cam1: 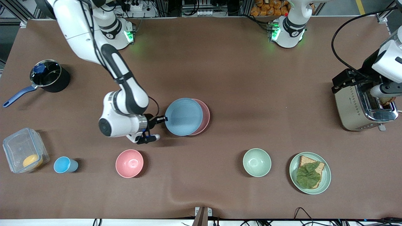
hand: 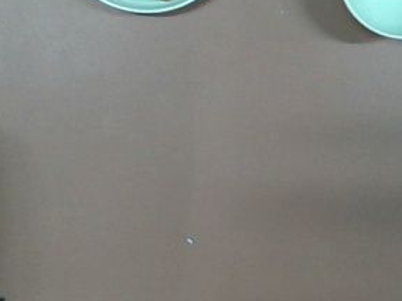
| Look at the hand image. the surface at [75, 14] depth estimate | 59 centimeters |
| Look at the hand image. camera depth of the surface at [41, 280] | 63 centimeters |
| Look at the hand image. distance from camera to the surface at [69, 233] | 62 centimeters |
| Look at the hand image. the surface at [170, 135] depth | 60 centimeters |
